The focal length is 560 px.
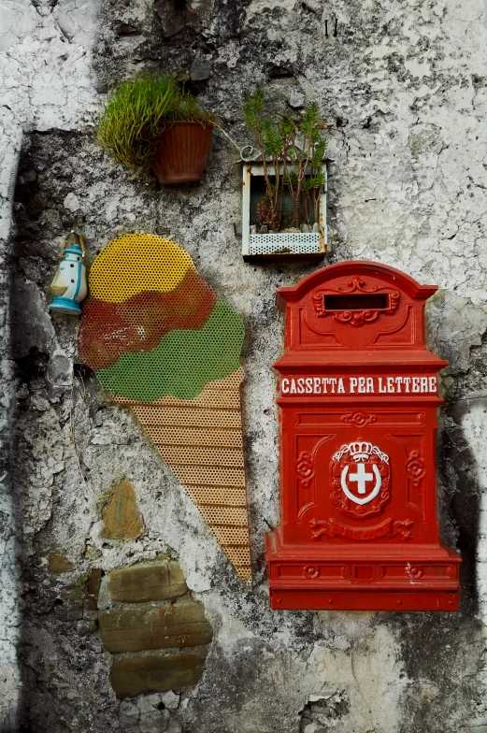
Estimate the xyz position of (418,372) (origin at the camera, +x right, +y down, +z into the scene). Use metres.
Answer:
(0.61, 0.02, 1.96)

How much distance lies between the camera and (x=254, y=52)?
2.41 m

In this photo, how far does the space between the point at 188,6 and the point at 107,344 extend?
1.53 meters

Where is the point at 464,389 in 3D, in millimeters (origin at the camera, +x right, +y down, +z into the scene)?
(899, 93, 2275)

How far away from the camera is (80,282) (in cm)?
228

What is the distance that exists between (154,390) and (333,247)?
3.12ft

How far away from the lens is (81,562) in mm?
2303

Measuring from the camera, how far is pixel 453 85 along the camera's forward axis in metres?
2.35

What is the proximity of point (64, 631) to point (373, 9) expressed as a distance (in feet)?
9.50

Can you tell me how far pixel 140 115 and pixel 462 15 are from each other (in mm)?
1423

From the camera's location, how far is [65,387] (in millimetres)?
2367

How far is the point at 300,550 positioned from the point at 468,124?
186 cm

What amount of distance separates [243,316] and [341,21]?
133 cm

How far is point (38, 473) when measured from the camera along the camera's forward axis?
2340mm

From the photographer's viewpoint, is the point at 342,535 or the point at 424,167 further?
the point at 424,167

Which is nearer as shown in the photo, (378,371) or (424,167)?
(378,371)

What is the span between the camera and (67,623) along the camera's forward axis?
7.45 ft

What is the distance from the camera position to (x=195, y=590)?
2.26 m

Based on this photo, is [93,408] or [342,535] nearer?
[342,535]

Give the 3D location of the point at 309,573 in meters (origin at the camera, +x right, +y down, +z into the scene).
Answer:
(0.23, 0.72, 1.93)

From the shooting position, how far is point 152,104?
2180 millimetres
